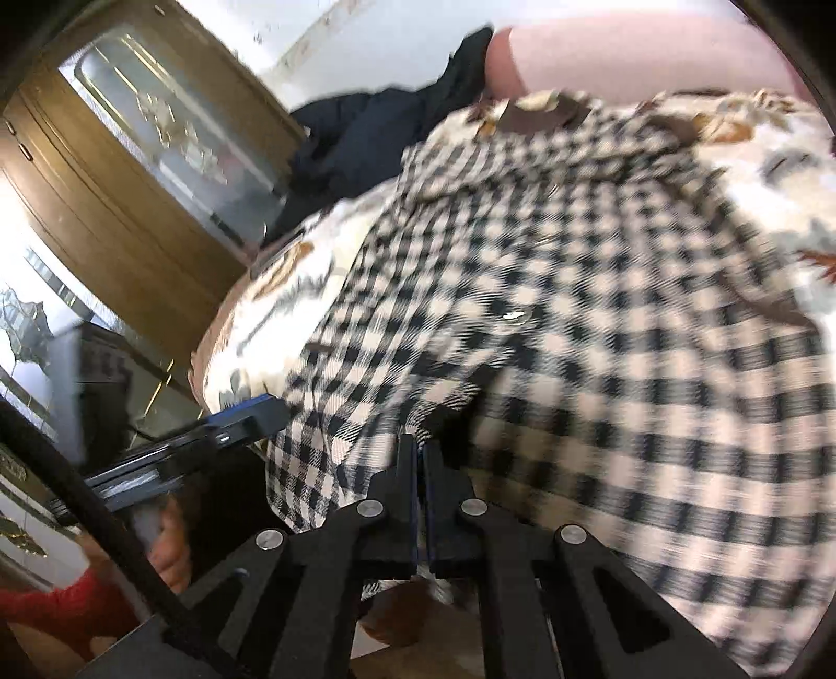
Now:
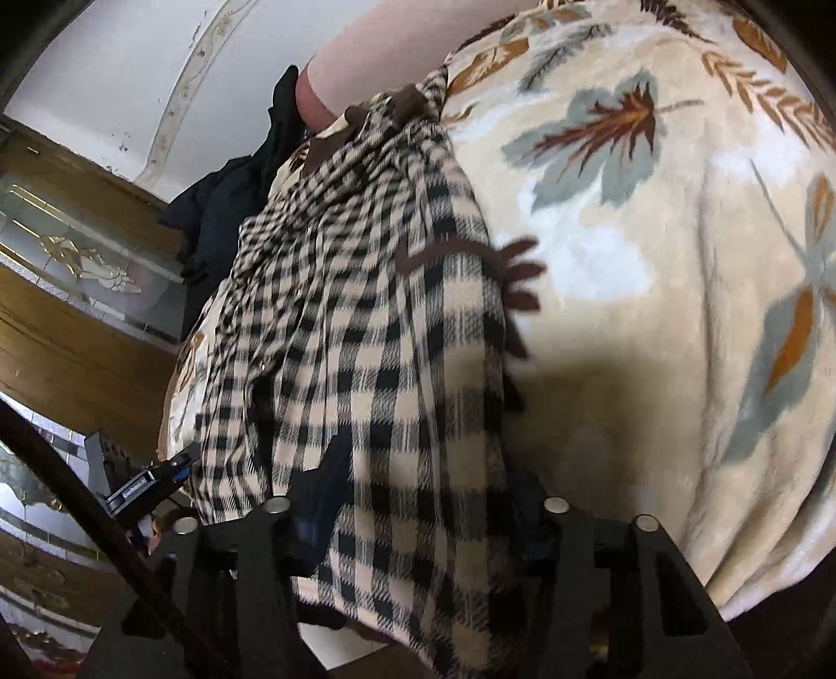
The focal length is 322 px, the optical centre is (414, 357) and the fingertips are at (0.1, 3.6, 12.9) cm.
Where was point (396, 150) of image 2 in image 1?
[671, 169]
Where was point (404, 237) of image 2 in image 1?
[726, 271]
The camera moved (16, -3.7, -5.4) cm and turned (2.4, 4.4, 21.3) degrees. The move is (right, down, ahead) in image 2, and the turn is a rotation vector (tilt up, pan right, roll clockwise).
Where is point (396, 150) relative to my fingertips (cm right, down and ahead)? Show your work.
In image 1: (671, 169)
Lens distortion: too large to triangulate
Depth by eye ≈ 25.6 cm
Right of the camera ≈ -1.7 cm
Down from the camera ≈ -19.5 cm
Offset = (right, down, depth) - fingertips = (-1.7, -19.5, 25.6) - (0.1, 3.6, 12.9) = (-1.8, -23.1, 12.7) cm
Between the fingers? no
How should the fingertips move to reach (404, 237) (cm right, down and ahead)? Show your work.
In image 1: (726, 271)
Lens distortion: too large to triangulate
Depth by eye ≈ 19.0 cm
Right of the camera ≈ -0.6 cm
Down from the camera ≈ -7.5 cm
Offset = (right, down, depth) - fingertips = (-0.6, -7.5, 19.0) - (0.1, 3.6, 12.9) = (-0.7, -11.1, 6.1) cm
Between the fingers? no
